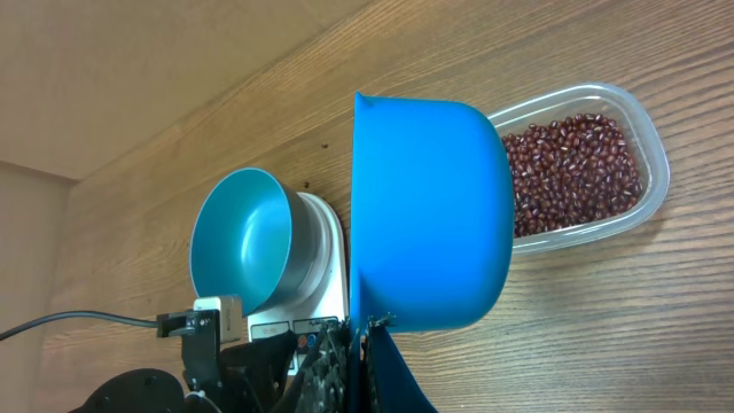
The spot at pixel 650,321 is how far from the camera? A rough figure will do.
28 cm

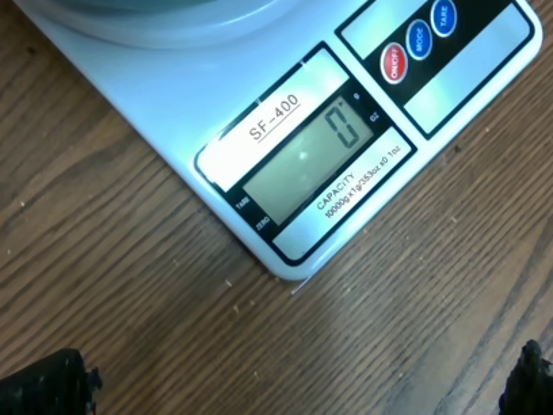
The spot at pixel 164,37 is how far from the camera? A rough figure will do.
16 cm

